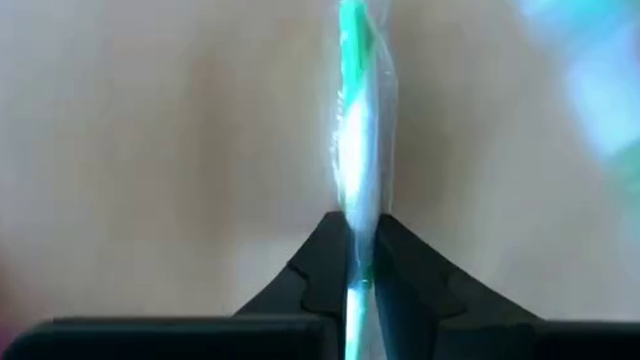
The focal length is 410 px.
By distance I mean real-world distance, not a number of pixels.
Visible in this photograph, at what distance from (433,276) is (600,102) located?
85mm

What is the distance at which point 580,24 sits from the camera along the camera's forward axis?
0.356 ft

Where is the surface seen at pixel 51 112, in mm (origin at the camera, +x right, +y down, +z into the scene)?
(-64, -16, 97)

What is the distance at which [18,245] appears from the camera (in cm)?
10.5

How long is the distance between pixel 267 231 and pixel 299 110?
0.113 feet

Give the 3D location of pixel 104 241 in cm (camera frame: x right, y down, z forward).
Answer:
(-5.7, 1.6, 10.9)

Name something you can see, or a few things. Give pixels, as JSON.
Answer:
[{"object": "wrapped green-and-white toothbrush", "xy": [356, 127]}]

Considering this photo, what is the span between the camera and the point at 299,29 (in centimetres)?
9.9

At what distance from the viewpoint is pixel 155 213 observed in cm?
10.8

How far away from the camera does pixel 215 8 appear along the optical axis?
0.095 m

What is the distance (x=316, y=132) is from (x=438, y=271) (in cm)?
4.9

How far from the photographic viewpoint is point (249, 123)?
0.104 m

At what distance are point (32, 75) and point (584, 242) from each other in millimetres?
162

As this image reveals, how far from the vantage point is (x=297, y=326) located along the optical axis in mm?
36

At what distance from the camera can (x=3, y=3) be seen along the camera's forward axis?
0.291 feet

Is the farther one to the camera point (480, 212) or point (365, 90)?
point (480, 212)
